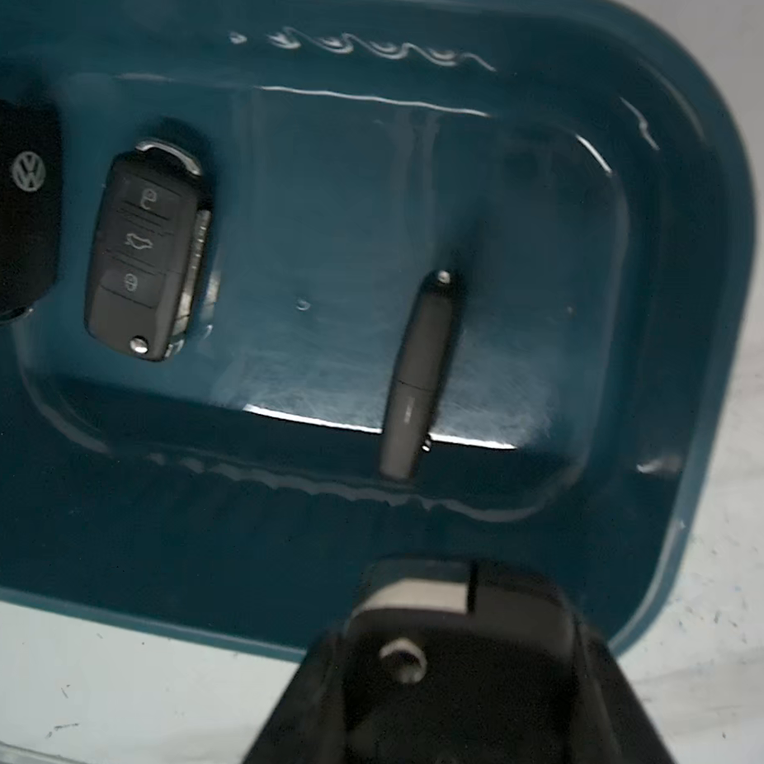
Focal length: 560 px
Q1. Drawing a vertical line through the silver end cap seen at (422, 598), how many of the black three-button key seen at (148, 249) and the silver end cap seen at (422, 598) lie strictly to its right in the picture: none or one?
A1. None.

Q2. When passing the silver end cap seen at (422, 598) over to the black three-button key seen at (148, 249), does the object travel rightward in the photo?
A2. No.

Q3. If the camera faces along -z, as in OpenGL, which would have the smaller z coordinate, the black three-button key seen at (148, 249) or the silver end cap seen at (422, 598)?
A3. The black three-button key.

